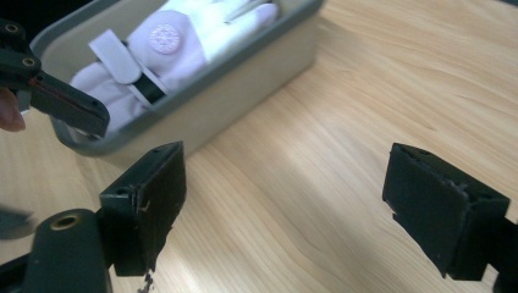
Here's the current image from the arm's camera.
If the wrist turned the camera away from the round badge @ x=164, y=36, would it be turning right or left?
Right

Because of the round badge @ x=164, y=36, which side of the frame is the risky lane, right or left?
Left

